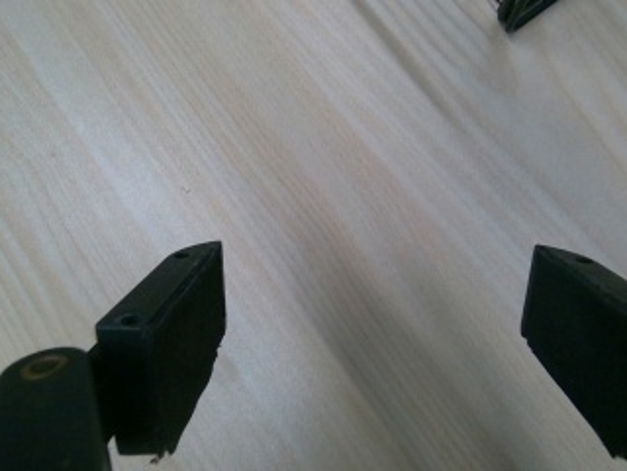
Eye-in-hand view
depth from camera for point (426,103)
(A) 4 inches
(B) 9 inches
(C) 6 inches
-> (C) 6 inches
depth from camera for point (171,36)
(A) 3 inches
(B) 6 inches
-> (B) 6 inches
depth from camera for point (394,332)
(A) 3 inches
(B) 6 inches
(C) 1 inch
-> (B) 6 inches
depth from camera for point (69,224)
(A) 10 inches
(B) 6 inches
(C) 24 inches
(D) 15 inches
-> (B) 6 inches
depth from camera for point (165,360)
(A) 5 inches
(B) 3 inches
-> (B) 3 inches
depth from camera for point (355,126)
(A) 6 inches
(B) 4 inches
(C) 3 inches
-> (A) 6 inches
